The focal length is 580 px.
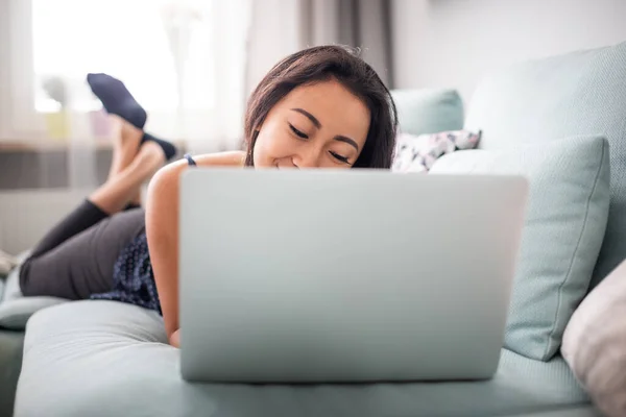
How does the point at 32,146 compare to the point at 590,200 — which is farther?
the point at 32,146

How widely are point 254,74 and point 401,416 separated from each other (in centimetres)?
244

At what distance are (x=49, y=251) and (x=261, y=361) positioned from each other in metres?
1.32

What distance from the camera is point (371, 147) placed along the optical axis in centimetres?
117

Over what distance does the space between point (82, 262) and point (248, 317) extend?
3.83 feet

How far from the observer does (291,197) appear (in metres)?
0.57

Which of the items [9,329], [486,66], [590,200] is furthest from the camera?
[486,66]

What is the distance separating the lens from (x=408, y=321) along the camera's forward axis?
628 millimetres

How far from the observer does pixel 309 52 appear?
115cm

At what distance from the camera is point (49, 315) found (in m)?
1.19

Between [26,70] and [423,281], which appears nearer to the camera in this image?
[423,281]

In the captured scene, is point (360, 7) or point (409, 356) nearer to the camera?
point (409, 356)

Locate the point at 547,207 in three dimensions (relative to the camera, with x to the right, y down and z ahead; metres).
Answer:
(0.36, 0.00, 0.90)

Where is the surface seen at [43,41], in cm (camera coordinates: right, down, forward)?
(-121, -75, 262)

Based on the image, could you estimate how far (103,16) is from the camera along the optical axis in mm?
2643

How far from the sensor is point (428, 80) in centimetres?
257

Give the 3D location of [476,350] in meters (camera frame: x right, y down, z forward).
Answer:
(0.19, 0.16, 0.67)

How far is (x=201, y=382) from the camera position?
661mm

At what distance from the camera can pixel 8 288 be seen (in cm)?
169

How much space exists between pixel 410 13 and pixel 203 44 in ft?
3.29

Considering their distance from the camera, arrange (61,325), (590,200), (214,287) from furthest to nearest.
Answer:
(61,325) → (590,200) → (214,287)

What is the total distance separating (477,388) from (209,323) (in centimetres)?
33

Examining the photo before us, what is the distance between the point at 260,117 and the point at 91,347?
516 mm
